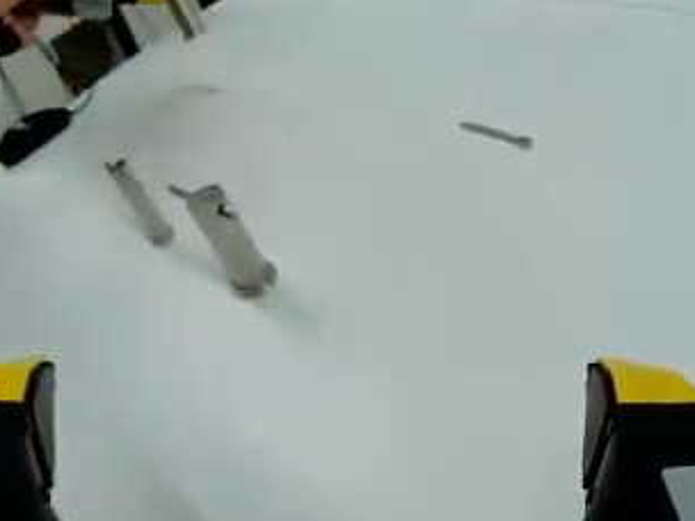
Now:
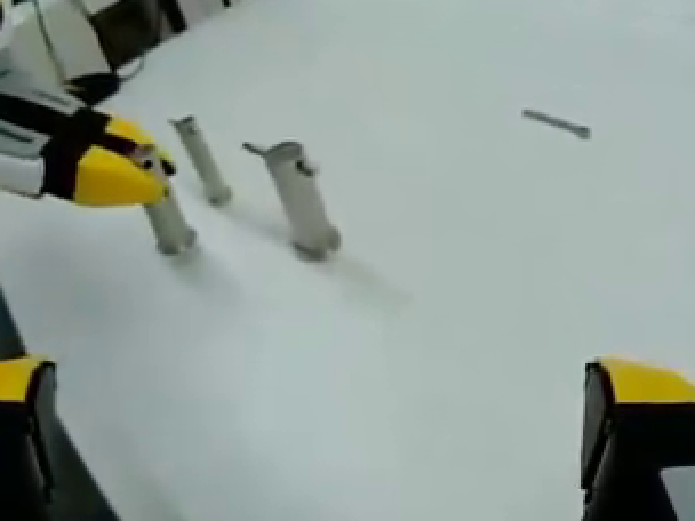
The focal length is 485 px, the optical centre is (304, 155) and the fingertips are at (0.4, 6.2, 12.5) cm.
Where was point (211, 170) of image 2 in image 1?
[149, 210]
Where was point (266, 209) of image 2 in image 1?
[200, 248]
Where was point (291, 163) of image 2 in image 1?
[213, 207]
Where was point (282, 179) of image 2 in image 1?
[206, 222]
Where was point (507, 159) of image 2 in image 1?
[444, 177]
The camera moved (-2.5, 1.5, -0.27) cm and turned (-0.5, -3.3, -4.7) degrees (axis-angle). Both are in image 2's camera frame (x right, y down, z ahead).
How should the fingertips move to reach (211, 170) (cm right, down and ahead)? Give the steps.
Same point in image 1: (149, 210)
Lens distortion: too large to triangulate
Depth by eye ≈ 31.1 cm
Right of the camera = (x − centre x) × depth / focal length = (211 − 304) × 31.1 / 485 = -6.0 cm
Down from the camera = (y − centre y) × depth / focal length = (170 − 155) × 31.1 / 485 = 1.0 cm
From the fingertips = (right, down, depth) − fingertips = (-6.0, 1.0, 31.1) − (0.4, 6.2, 12.5) = (-6.4, -5.2, 18.6) cm
Between the fingers? no
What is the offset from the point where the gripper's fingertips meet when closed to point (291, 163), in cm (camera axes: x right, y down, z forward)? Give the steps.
Same point in image 1: (213, 207)
Lens distortion: small
Without the rotation = (213, 207) rotated by (0.5, 3.3, 4.7) degrees = (238, 196)
Shift in x = 238 − 291 = -53 px
Pixels from centre = 238 − 304 = -66 px
Depth = (focal length × move right − pixels from centre × move ahead) / shift = (485 × (-2.5) − (-66) × (-0.27)) / (-53) = (-1212.5 − 17.82) / (-53) = -1230.32 / (-53) = 23.2 cm
Right of the camera = (x − centre x) × depth / focal length = (291 − 304) × 23.2 / 485 = -0.6 cm
Down from the camera = (y − centre y) × depth / focal length = (163 − 155) × 23.2 / 485 = 0.4 cm
From the fingertips = (right, down, depth) − fingertips = (-0.6, 0.4, 23.2) − (0.4, 6.2, 12.5) = (-1.0, -5.8, 10.7) cm
Between the fingers? no
